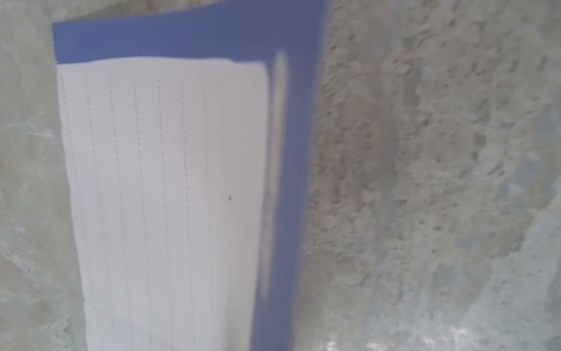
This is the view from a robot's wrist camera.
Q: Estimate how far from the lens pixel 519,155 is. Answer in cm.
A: about 10.4 centimetres
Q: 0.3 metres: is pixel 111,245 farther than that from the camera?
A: no
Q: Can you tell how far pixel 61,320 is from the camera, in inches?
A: about 5.6 inches
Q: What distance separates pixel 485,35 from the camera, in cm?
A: about 9.6 centimetres
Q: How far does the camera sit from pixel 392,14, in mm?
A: about 97 millimetres
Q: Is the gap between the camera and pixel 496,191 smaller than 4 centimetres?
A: no
